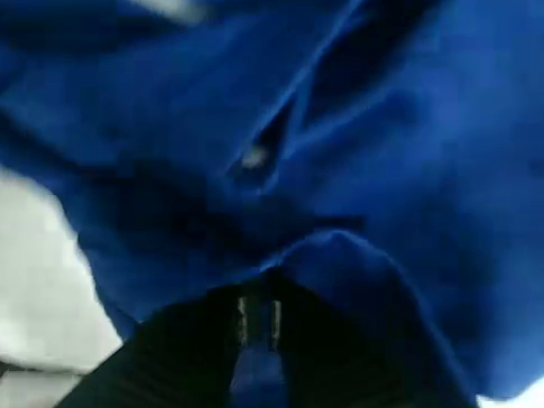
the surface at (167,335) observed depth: 10.5 cm
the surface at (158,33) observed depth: 11.7 cm
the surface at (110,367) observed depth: 9.4 cm
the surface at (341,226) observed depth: 13.1 cm
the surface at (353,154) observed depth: 11.9 cm
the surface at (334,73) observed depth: 11.3 cm
